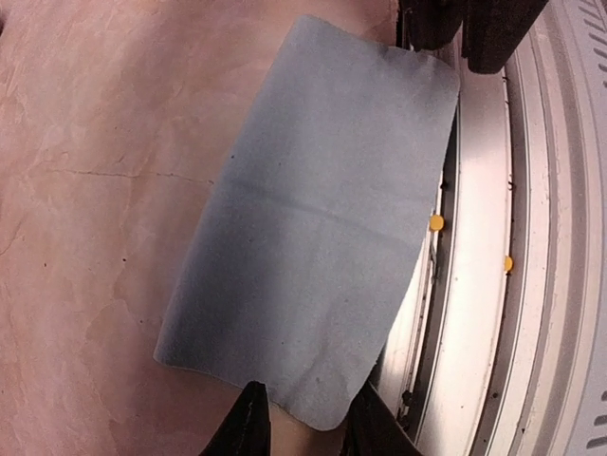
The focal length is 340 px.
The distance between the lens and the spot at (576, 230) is 98 millimeters.
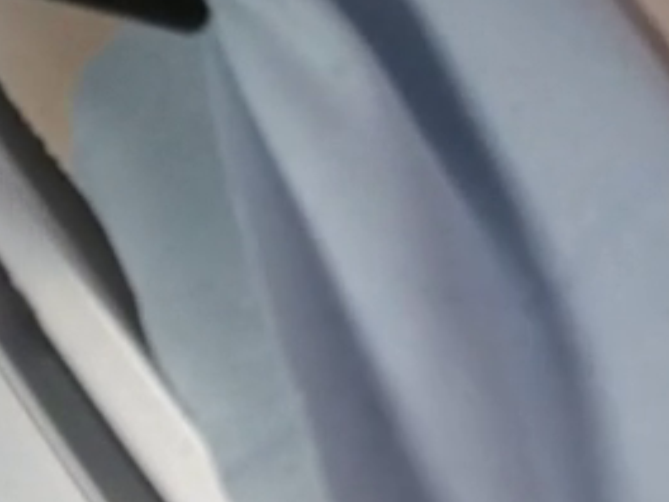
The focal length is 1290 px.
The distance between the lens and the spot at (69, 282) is 169 millimeters.
